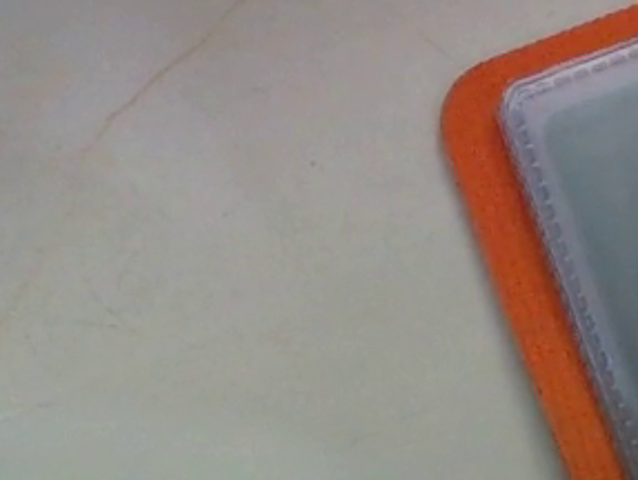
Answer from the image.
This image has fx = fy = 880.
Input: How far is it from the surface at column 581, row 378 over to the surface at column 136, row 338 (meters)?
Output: ~0.052 m
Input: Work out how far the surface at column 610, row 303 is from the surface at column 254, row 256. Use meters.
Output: ~0.041 m
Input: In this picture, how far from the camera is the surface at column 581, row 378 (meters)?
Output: ~0.100 m
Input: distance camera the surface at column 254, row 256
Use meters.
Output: ~0.103 m
